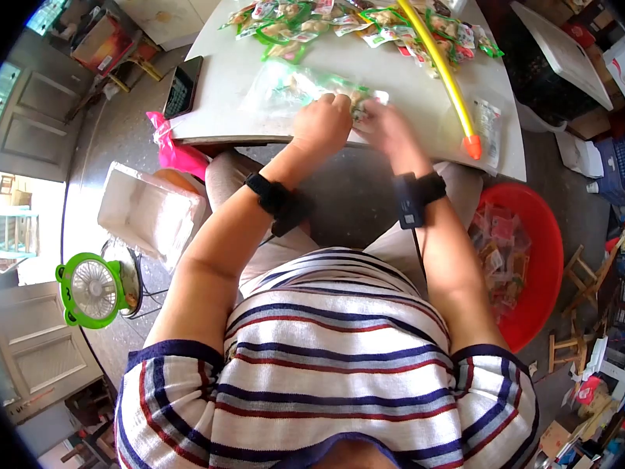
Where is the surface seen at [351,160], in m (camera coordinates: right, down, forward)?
(0.140, -0.267, 0.824)

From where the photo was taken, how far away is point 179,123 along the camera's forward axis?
1.346 ft

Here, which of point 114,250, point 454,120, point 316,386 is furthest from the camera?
point 114,250

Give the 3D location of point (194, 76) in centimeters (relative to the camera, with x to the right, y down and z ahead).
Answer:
(-27.2, -35.6, 40.5)

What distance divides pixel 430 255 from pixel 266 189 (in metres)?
0.233

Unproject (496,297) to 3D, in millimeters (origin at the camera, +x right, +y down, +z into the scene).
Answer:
(755, 265, 749)

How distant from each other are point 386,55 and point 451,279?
0.441m

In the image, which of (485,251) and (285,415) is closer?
(285,415)

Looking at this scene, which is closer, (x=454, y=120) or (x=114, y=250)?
(x=454, y=120)

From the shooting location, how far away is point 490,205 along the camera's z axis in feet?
2.361

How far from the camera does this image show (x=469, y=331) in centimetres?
19.7

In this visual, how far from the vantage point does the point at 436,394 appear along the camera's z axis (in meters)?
0.135

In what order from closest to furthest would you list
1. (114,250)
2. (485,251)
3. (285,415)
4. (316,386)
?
(285,415) → (316,386) → (114,250) → (485,251)

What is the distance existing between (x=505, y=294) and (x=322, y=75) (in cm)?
103.3

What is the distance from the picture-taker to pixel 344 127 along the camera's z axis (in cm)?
29.4

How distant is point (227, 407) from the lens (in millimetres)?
129

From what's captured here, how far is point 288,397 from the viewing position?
15.0 cm

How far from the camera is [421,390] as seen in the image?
0.477ft

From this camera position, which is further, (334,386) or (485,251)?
(485,251)

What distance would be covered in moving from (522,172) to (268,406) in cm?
56.8

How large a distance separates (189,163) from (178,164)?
2.6 centimetres

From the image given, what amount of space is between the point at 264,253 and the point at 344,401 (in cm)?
33.2

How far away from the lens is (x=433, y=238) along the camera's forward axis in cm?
28.8
